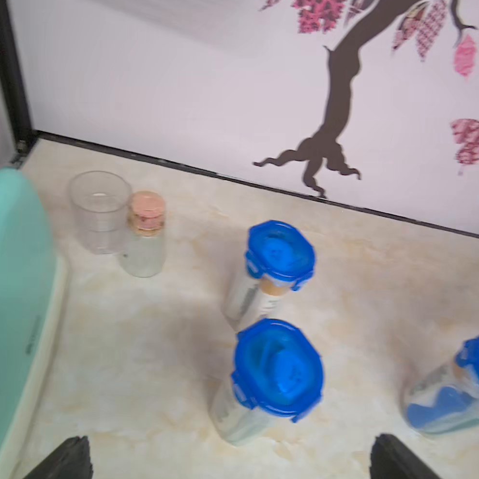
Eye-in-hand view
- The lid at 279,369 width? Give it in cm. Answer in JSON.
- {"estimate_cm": 8}
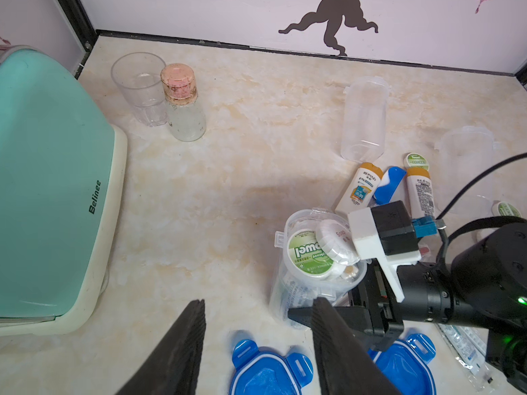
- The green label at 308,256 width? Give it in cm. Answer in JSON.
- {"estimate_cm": 3}
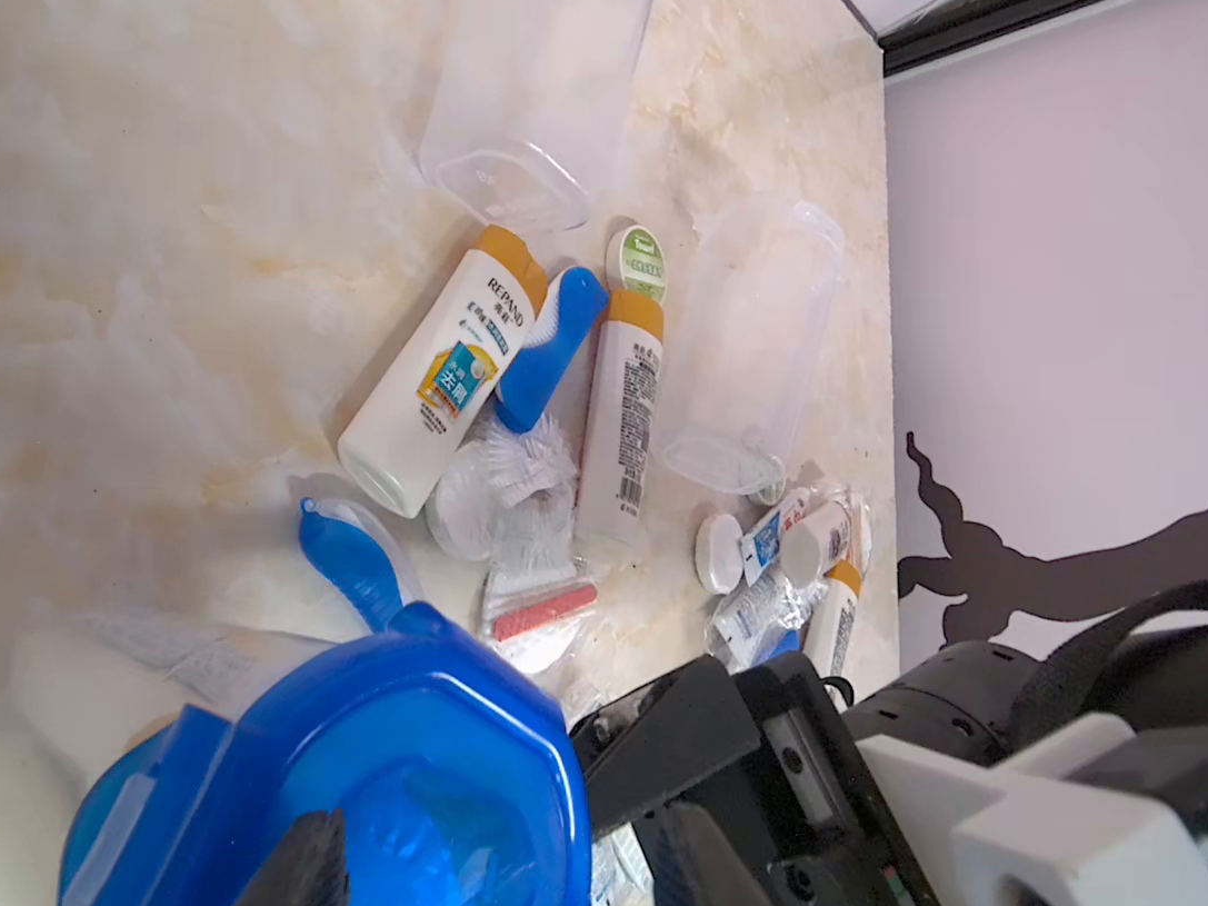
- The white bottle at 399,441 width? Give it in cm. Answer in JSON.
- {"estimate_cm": 4}
